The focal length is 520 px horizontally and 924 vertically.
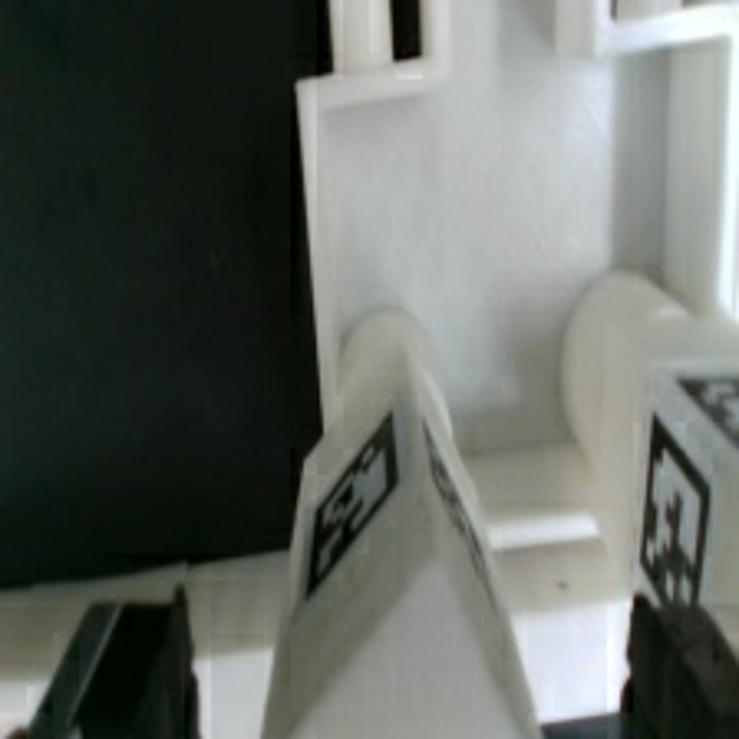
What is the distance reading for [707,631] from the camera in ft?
0.253

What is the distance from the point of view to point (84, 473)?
159mm

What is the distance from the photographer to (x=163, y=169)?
144 millimetres

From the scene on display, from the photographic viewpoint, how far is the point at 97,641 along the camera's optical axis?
0.075m

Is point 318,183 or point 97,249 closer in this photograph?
point 318,183

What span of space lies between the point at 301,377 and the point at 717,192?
0.111 metres

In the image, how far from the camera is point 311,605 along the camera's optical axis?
0.081 metres

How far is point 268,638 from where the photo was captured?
140mm

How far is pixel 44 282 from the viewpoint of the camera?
14.9 cm

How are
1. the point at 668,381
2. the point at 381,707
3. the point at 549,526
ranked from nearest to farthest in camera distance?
the point at 381,707 < the point at 668,381 < the point at 549,526

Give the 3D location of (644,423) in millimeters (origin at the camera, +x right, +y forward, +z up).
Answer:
(56, 108, -7)

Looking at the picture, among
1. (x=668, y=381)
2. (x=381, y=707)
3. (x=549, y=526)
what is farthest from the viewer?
(x=549, y=526)

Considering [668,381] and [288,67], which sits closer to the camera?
[668,381]

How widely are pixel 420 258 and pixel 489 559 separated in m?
0.058

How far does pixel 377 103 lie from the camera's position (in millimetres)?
139

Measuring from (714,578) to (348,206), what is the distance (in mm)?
96

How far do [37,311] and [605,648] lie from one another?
0.167 m

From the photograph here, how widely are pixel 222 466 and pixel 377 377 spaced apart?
0.212 feet

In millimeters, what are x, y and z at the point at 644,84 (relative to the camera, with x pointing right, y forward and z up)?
(72, 139, 42)

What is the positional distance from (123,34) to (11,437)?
7.7 centimetres

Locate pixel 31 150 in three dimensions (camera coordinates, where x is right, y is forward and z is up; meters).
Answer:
(-0.094, 0.143, 0.033)

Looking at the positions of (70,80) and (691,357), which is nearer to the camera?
(691,357)

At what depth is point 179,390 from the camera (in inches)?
6.08
